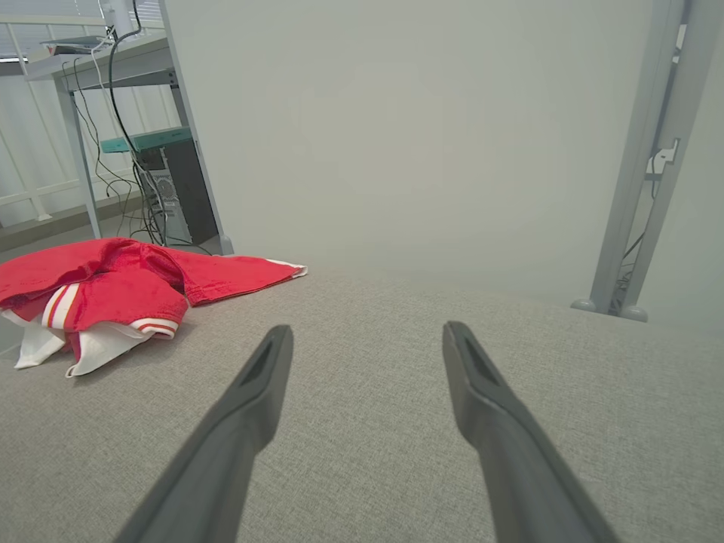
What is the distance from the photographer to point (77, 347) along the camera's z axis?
33.2 cm

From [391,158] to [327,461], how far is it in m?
0.618

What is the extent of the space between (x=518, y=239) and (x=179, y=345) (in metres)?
0.563

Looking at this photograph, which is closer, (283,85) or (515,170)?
(515,170)

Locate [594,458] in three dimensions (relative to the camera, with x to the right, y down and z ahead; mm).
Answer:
(138, 111, 208)

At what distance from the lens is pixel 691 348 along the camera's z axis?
1.008 ft

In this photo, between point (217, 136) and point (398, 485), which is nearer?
point (398, 485)

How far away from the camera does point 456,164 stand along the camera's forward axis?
67.0 centimetres

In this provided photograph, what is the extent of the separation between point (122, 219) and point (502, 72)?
2.360 m

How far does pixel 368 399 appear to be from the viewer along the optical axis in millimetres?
268

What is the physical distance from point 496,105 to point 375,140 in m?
0.232

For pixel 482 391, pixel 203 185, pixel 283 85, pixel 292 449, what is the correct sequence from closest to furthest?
pixel 482 391, pixel 292 449, pixel 283 85, pixel 203 185

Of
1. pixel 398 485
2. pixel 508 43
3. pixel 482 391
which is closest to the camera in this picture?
pixel 482 391

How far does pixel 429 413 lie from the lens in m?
0.251

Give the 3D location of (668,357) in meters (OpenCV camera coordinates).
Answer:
(0.253, 0.071, 0.295)

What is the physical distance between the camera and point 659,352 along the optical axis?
0.304 meters

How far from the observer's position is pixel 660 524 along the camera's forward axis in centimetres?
17.0

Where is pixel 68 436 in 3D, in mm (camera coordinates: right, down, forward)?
(-226, 126, 269)

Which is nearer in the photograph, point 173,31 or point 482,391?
point 482,391

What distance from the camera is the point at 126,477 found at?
23.1cm

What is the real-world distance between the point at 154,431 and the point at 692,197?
700 millimetres

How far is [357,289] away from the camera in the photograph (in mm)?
455

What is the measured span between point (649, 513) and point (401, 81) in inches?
26.59
